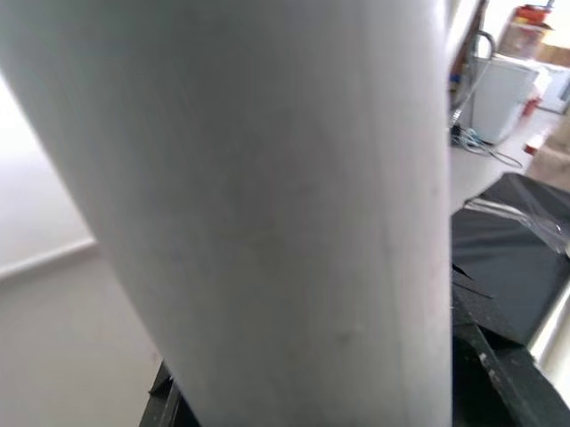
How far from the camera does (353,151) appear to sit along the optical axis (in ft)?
0.164

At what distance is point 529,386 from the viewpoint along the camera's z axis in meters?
0.061

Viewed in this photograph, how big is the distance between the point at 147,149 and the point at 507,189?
0.738 m

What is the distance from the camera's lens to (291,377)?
2.42 inches

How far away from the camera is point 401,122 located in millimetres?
51

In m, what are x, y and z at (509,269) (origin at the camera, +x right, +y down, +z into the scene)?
(0.267, 0.075, 0.433)

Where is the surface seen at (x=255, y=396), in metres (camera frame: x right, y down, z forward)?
(-0.006, 0.033, 0.064)

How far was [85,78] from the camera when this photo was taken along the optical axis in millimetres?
47

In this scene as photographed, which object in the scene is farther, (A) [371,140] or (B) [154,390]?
(B) [154,390]

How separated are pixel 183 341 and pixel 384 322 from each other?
3.4cm

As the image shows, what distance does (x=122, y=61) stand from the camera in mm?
46

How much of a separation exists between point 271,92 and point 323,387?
0.161ft

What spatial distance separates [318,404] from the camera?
64 millimetres

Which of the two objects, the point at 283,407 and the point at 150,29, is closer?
the point at 150,29

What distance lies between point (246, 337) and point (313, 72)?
4.1 cm

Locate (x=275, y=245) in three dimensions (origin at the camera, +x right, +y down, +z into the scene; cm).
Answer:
(-0.2, 0.5, 5.2)

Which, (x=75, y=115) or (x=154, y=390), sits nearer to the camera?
(x=75, y=115)

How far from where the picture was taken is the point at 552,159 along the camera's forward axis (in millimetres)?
952

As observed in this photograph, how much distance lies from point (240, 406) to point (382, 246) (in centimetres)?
4.0

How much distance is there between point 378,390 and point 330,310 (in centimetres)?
2.0

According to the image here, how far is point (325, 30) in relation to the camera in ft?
0.150
